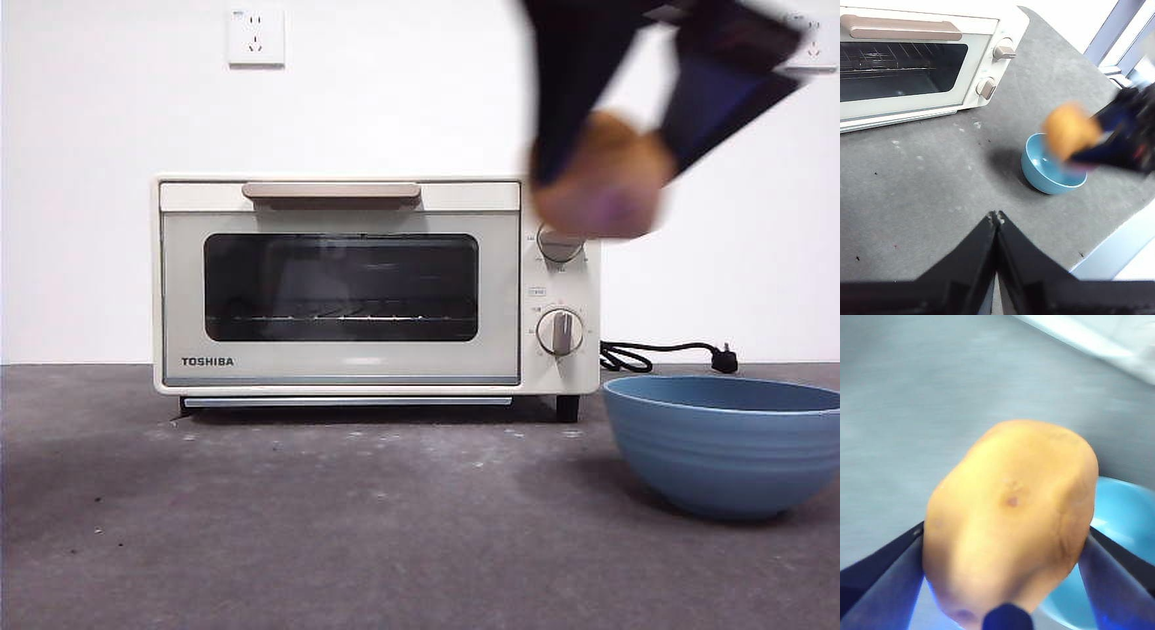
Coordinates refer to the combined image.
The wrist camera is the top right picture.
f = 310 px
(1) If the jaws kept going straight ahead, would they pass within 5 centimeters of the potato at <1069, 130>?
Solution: No
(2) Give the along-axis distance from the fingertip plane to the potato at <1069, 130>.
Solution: 231 millimeters.
